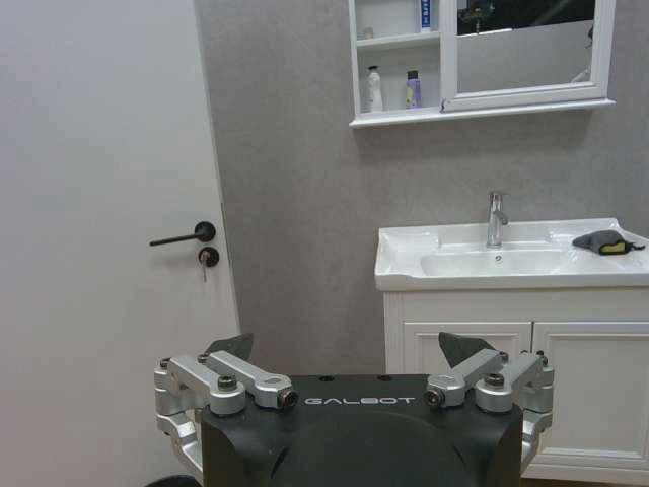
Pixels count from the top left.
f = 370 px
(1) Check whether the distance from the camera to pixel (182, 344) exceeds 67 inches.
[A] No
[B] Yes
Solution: A
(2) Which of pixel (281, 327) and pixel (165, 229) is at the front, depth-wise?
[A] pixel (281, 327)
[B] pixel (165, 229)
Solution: B
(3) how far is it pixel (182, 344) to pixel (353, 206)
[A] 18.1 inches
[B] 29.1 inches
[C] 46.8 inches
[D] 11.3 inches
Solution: B
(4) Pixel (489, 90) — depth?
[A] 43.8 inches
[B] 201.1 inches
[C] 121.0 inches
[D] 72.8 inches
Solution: A
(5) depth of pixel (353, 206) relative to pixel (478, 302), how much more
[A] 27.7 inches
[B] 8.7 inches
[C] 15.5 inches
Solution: C
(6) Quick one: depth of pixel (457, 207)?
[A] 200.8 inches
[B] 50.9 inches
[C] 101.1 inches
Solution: B
